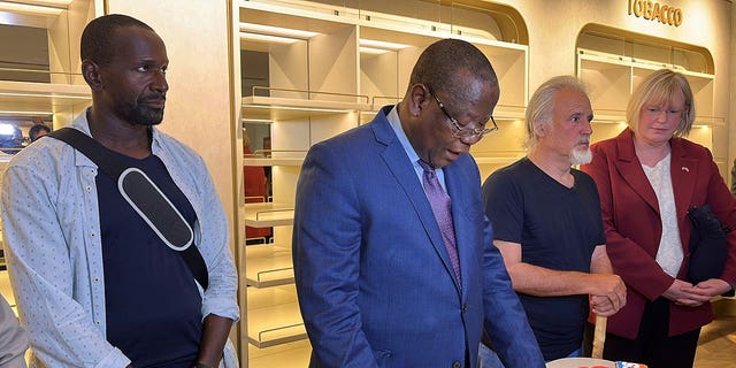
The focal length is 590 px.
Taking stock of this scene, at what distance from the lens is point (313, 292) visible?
3.91 feet

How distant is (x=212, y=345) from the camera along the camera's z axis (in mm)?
1540

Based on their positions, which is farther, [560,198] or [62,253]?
[560,198]

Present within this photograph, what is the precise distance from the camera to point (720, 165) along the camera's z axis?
18.4ft

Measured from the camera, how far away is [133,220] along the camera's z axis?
1428 mm

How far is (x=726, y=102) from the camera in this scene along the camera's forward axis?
19.2 feet

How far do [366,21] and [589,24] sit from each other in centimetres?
246

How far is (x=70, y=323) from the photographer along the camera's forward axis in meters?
1.33

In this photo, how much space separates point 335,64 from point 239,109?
0.60 metres

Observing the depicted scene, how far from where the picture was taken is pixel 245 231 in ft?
9.50

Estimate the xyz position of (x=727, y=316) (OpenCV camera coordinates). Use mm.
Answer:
(3342, 1235, 5488)

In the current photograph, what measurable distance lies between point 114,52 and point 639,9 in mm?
4758

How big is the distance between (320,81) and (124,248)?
195 cm

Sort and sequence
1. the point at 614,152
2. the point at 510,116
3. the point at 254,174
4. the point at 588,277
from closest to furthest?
the point at 588,277, the point at 614,152, the point at 254,174, the point at 510,116

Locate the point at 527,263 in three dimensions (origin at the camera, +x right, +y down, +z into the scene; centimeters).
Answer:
(52, 26, 194)

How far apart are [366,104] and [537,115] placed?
1117 mm

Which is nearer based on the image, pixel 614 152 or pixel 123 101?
pixel 123 101

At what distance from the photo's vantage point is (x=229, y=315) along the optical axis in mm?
1600

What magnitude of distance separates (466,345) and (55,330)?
0.92 m

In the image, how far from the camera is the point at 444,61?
1.17 m

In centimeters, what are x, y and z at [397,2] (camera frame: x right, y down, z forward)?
(19, -115, 374)

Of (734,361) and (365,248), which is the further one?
(734,361)

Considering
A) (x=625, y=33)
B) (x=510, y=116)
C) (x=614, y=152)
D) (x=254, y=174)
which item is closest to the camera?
(x=614, y=152)
